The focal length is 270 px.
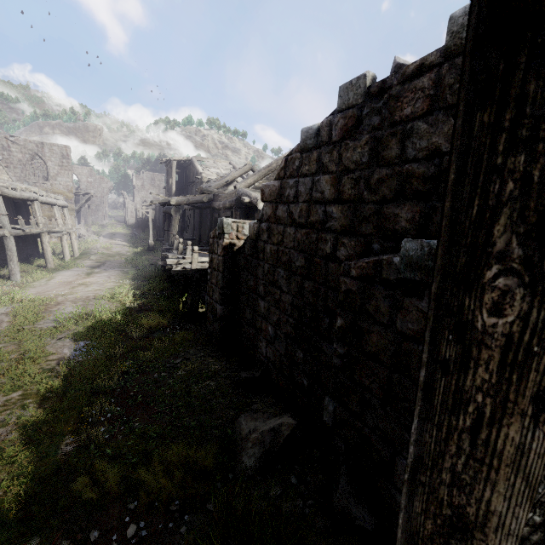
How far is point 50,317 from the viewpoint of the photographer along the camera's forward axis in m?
9.09

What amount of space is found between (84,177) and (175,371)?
197 feet

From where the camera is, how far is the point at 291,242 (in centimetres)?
492

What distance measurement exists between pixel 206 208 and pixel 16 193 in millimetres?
11008

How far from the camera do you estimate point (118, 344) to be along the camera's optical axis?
7.43m

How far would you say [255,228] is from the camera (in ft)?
19.6

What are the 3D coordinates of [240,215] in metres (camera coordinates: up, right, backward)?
(2.56, -1.42, -12.14)

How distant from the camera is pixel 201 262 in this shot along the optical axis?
1184 cm

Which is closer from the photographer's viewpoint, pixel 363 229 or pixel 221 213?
pixel 363 229

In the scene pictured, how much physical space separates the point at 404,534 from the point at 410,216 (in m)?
2.75

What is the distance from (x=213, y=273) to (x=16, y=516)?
5.58 metres

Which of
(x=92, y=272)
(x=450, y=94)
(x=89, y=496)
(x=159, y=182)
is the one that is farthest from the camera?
(x=159, y=182)

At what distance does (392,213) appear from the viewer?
311 centimetres

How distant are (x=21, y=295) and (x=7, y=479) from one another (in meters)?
10.0

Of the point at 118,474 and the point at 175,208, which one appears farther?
the point at 175,208

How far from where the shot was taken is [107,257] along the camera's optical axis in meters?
25.0

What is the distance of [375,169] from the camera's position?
3309 millimetres

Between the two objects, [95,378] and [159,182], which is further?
[159,182]

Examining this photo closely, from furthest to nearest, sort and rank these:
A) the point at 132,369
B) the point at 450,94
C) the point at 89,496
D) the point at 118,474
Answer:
the point at 132,369
the point at 118,474
the point at 89,496
the point at 450,94

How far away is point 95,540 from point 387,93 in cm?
596

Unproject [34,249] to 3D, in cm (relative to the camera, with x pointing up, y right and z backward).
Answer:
(185, -1954, -2238)

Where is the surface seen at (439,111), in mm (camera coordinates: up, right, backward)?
(1527, 1592, -2592)

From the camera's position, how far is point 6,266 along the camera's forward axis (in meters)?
17.3
